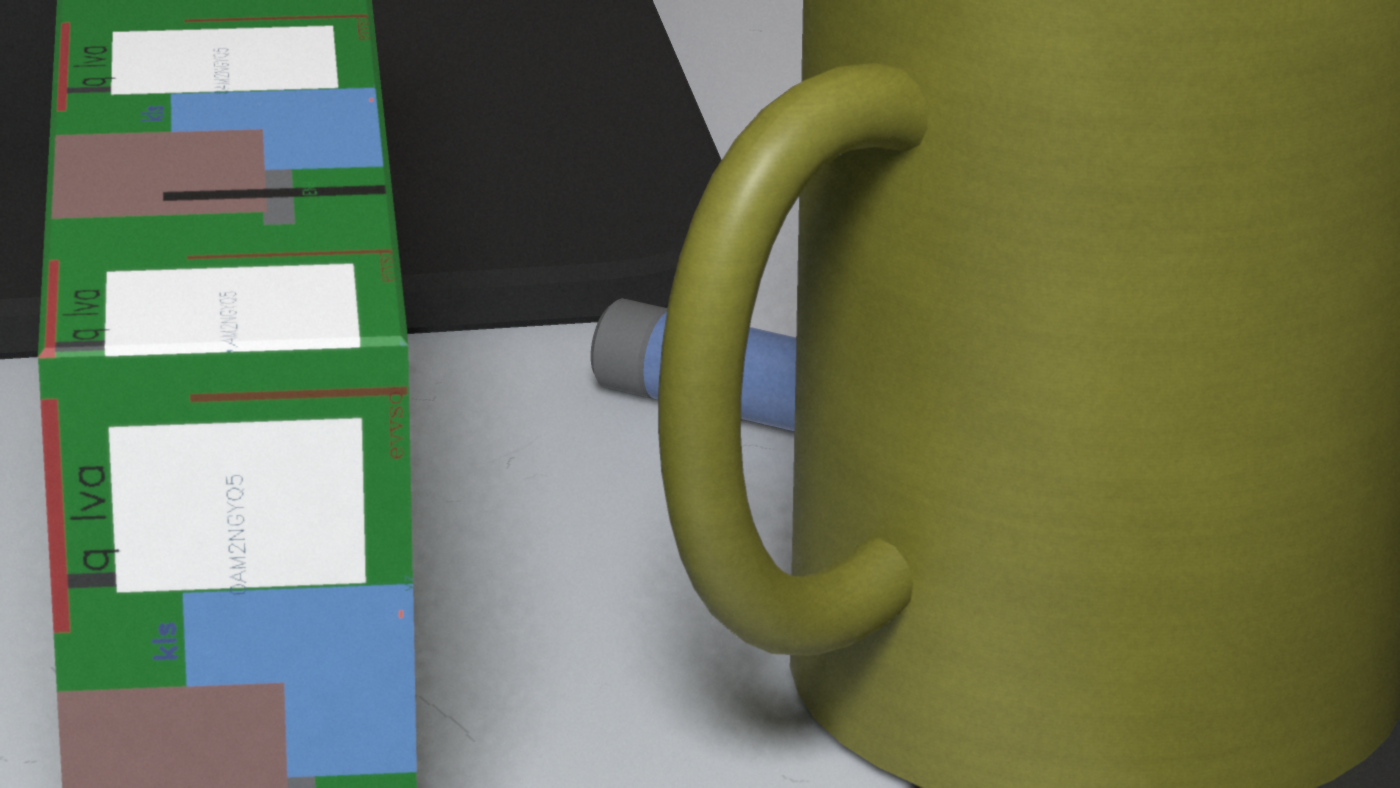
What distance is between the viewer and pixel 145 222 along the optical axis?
56.1 centimetres

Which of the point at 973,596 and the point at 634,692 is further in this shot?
the point at 634,692

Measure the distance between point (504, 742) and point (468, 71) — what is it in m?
0.206

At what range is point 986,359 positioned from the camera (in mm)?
585

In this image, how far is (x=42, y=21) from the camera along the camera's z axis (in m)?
0.763

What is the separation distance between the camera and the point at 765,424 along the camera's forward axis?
2.330ft

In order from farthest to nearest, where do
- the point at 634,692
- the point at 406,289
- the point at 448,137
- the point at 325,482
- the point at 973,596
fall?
the point at 448,137 → the point at 406,289 → the point at 634,692 → the point at 973,596 → the point at 325,482

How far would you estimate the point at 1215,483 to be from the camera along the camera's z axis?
1.930ft

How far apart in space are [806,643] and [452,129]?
0.695ft

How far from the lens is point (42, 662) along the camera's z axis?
646 mm

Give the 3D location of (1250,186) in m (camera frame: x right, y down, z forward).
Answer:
(0.065, -0.025, 0.572)

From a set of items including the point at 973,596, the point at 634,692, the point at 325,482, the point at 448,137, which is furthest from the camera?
the point at 448,137

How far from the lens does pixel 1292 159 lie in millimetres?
572

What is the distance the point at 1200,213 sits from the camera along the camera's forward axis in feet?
1.877

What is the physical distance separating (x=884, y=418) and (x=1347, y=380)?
2.25 inches

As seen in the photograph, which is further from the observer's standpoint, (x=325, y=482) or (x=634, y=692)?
(x=634, y=692)

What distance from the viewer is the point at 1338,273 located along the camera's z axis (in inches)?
22.95

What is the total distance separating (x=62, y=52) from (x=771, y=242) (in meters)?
0.101

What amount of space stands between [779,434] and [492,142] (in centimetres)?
9.7

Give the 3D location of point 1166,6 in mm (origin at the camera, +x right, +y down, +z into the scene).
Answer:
(54, -45, 560)

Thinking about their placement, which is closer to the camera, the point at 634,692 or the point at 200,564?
the point at 200,564

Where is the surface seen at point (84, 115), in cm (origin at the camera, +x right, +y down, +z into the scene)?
(-7.5, -3.4, 59.0)
